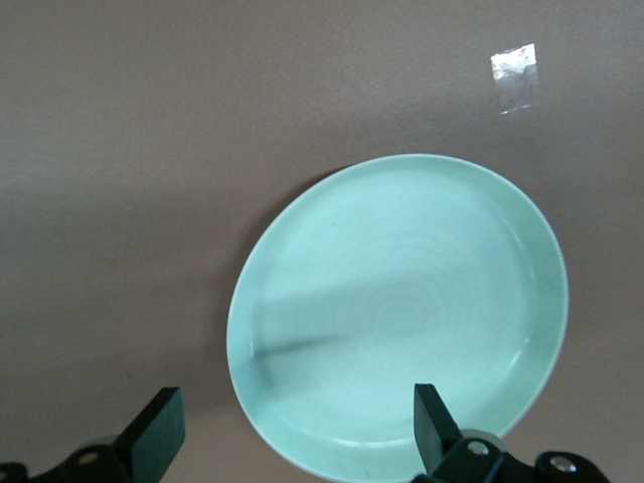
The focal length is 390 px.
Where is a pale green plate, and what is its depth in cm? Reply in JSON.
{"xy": [413, 271], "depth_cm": 21.1}
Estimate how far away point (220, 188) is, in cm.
18.6
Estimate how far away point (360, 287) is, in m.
0.209
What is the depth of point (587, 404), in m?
0.256
